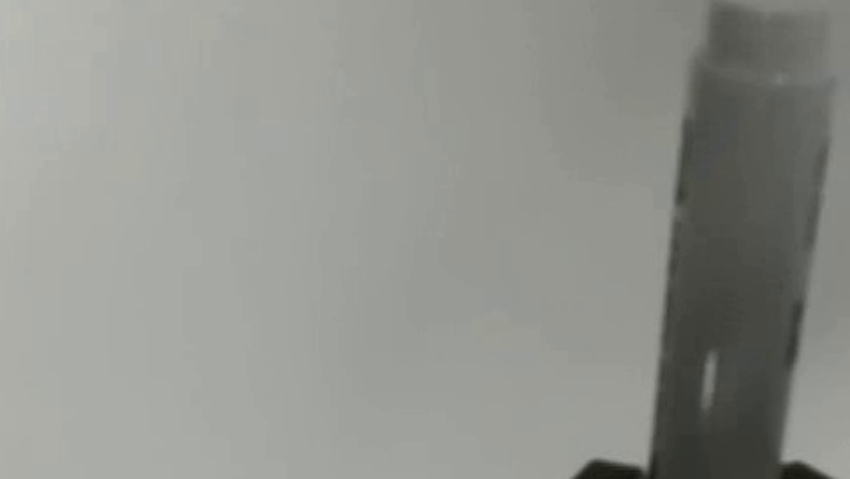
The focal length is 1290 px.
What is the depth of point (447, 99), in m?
0.288
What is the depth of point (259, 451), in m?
0.367
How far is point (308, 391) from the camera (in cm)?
35.0
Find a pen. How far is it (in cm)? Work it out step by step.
Position in the image: (727, 384)
Edges: (656, 388), (789, 407)
Size in pixels = √((789 - 656)² + (407 - 388)²) = 134 px
True size ≈ 1.6 cm
Depth = focal length · true size / size in pixels = 1290 · 1.6 / 134 = 15.4 cm
